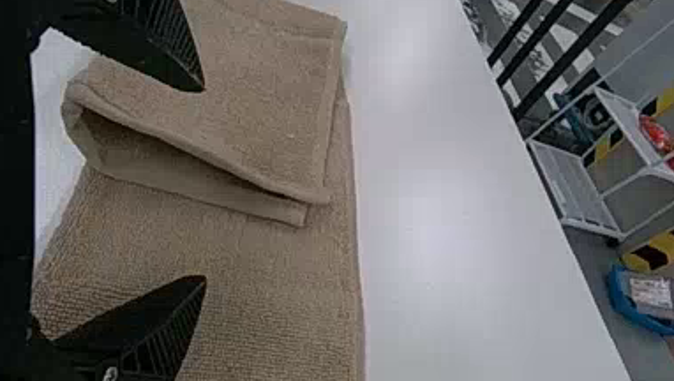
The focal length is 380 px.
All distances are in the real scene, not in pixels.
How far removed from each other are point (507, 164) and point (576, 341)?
0.186m

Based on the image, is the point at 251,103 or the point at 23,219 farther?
the point at 251,103

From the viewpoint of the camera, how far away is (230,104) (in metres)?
0.288

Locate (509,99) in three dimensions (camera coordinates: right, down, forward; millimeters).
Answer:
(1126, -595, 2433)

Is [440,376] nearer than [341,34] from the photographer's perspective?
Yes

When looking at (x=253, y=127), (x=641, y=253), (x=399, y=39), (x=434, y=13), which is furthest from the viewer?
(x=641, y=253)

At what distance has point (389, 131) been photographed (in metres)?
0.363

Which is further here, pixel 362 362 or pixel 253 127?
pixel 253 127

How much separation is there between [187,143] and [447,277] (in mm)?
199

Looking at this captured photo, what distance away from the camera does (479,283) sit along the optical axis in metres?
0.289

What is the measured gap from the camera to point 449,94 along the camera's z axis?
1.489ft

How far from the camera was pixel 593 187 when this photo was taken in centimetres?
198.4

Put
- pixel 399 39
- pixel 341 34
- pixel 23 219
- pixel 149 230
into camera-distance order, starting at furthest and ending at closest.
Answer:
1. pixel 399 39
2. pixel 341 34
3. pixel 149 230
4. pixel 23 219

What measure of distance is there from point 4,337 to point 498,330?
10.48 inches

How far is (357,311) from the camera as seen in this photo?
23.1cm

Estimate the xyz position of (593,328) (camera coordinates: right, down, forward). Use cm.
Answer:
(20.8, 11.2, 30.1)

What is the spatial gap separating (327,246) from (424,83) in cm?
27.8

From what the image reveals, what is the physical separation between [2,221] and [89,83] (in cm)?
14.0

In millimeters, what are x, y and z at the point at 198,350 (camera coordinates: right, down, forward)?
(-66, 77, 188)

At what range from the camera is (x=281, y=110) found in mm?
303

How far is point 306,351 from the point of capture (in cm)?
20.5

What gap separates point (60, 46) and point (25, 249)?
0.813 ft

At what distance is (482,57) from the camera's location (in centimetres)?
56.2
